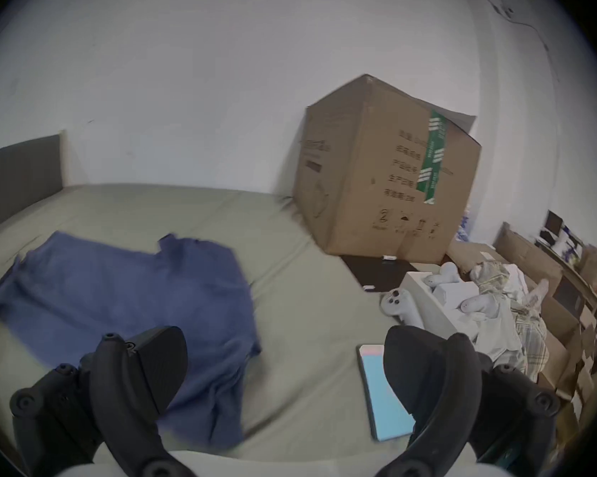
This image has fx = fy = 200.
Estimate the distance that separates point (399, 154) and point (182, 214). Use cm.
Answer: 69.4 centimetres.
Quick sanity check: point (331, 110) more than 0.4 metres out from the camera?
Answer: Yes.
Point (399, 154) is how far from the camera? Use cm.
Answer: 47.0 centimetres.
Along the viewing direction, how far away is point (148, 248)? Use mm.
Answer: 394 millimetres.
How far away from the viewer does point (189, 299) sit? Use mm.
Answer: 292 millimetres.
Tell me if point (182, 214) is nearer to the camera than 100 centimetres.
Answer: Yes.
